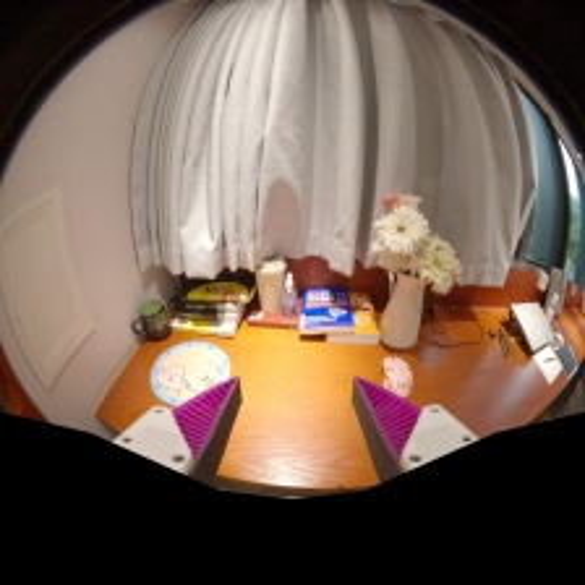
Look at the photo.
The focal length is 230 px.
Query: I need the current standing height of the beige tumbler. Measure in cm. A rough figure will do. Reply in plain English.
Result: It stands 18 cm high.
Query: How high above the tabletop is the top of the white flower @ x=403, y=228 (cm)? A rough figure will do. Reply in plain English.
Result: It reaches 36 cm.
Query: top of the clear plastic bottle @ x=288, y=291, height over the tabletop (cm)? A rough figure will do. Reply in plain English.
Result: Its top is 14 cm up.
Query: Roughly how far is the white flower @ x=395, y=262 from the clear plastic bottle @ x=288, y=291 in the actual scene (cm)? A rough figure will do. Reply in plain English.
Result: Around 29 cm, point to point.
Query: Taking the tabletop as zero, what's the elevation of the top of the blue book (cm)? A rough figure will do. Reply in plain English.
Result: Its top is 6 cm up.
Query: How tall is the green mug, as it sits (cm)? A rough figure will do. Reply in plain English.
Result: I'd say 10 cm.
